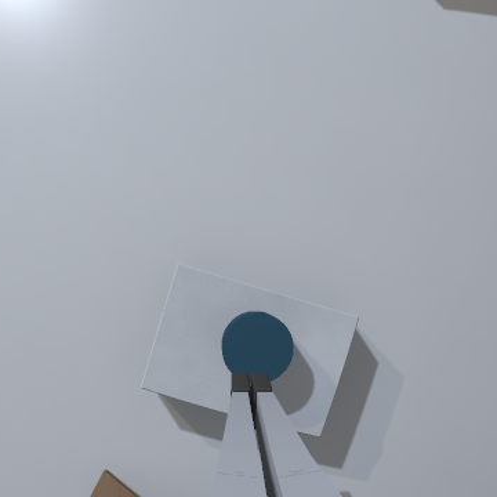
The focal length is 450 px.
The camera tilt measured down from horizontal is 84 degrees.
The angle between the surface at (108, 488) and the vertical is 63 degrees.
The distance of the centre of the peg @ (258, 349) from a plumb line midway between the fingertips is 0.5 inches.
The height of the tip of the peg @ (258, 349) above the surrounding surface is 0.6 inches.
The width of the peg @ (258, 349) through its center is 1.1 inches.
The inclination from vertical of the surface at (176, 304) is 90 degrees.
